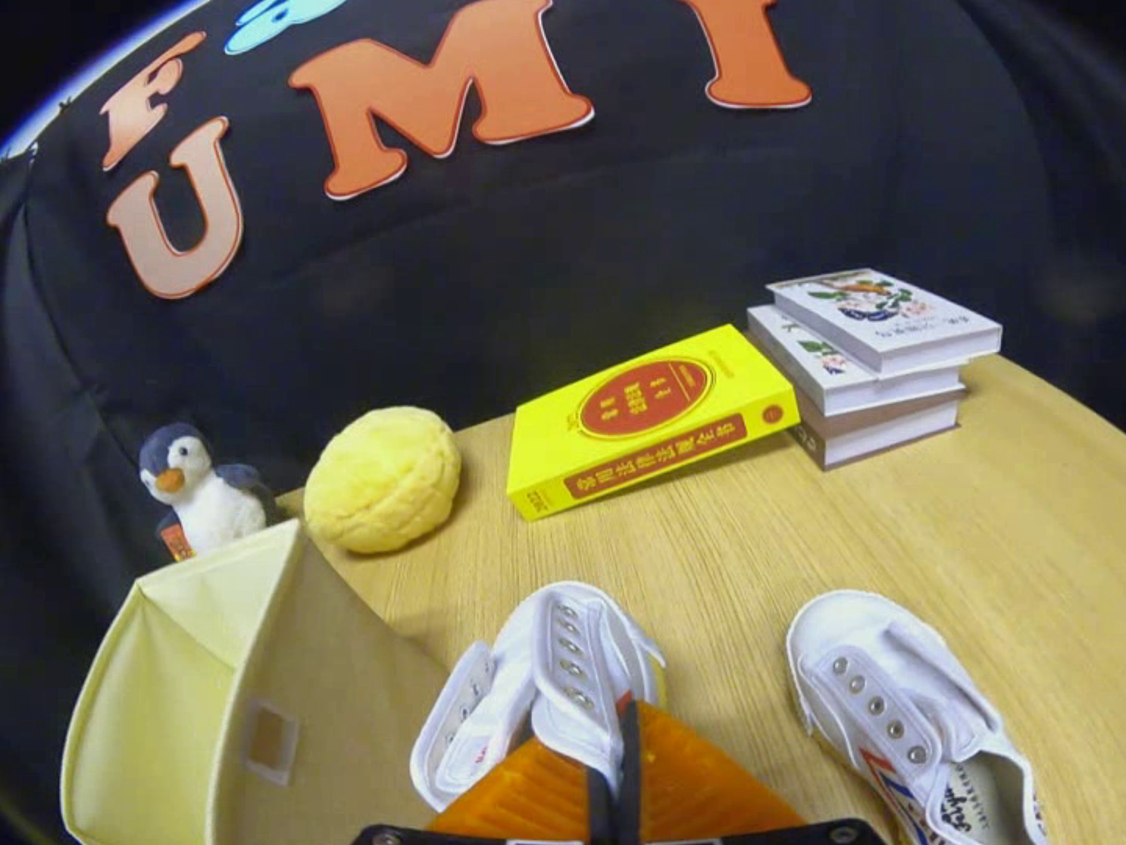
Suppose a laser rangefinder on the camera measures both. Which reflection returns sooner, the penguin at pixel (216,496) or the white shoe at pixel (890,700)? The white shoe
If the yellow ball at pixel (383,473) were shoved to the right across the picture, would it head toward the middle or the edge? The middle
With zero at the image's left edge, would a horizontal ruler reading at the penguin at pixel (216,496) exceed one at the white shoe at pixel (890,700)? No
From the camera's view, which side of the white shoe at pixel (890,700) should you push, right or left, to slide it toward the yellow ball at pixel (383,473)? Right
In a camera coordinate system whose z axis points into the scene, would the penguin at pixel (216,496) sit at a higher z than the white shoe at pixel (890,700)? Yes
